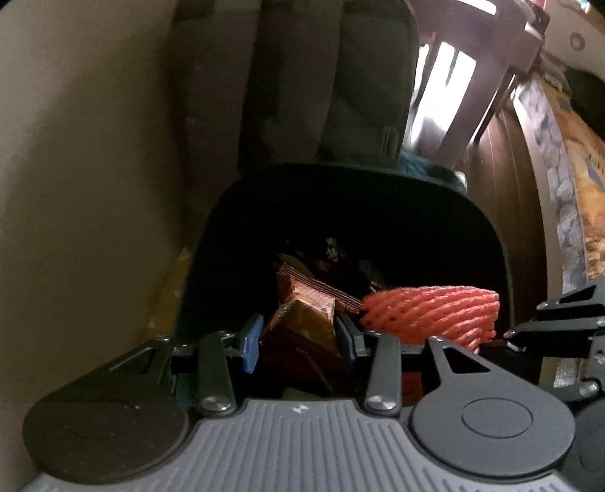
### Locate the crumpled orange-brown snack wrapper with one point.
(306, 310)

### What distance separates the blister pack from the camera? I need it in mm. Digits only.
no blister pack in view

### At which pixel can you see a dark trash bin, and how far away, in mm?
(378, 212), 233 millimetres

### The point at (159, 329) and the point at (486, 44): distance? I need it in mm. Digits only.
795

